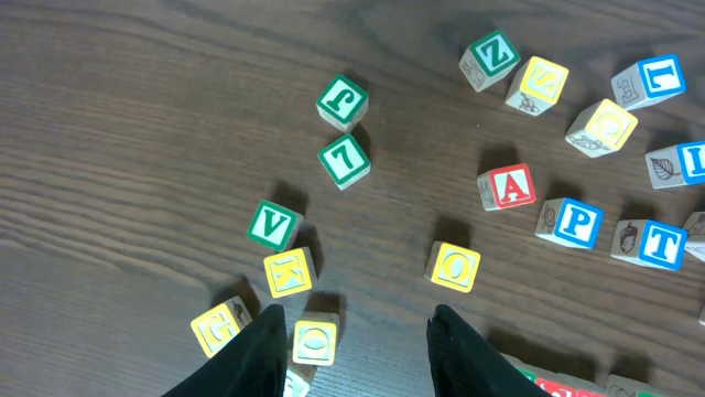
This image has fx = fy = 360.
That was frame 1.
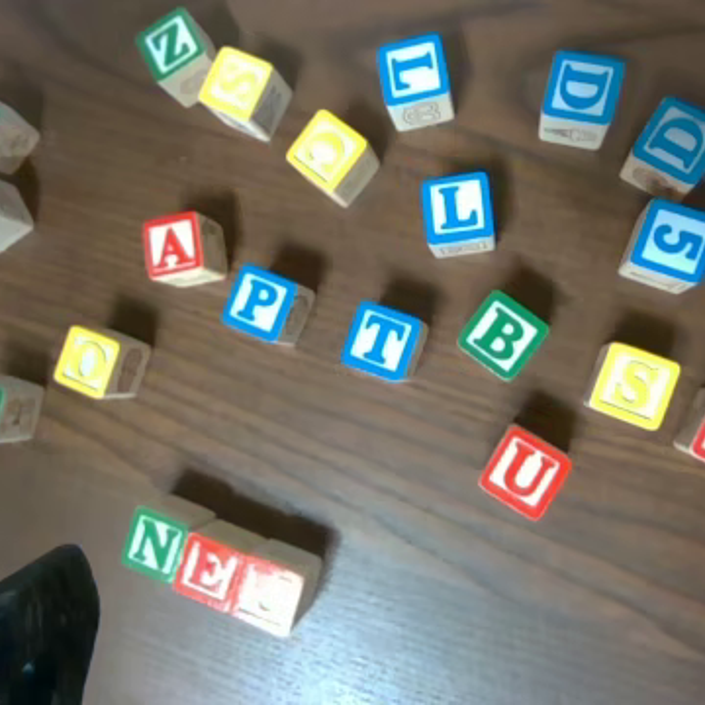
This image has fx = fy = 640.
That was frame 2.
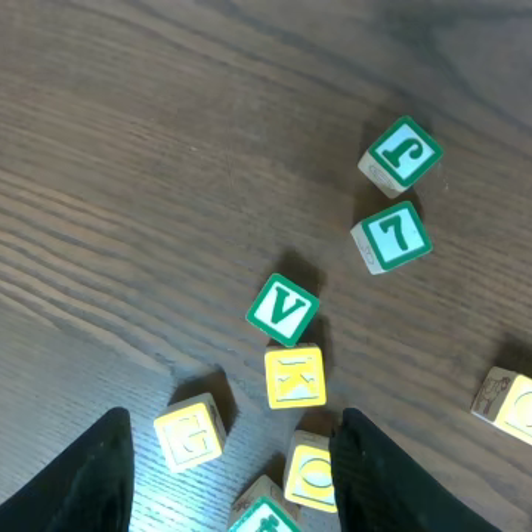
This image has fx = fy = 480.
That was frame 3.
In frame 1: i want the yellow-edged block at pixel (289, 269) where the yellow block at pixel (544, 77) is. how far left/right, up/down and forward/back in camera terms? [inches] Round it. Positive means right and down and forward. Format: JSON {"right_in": 7, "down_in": -6, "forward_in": 0}
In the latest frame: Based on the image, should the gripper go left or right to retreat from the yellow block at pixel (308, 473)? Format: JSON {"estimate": "left"}
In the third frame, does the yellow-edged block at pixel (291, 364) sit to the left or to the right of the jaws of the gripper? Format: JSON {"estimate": "right"}
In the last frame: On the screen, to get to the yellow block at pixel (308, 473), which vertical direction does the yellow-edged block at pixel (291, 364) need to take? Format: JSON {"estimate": "down"}
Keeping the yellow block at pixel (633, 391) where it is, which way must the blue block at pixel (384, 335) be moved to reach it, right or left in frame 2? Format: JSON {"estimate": "right"}
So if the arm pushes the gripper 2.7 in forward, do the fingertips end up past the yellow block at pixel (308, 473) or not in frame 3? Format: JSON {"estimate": false}
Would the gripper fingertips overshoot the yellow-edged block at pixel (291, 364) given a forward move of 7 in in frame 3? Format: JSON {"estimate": true}
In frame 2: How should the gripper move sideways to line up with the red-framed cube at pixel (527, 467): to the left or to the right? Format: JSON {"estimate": "right"}
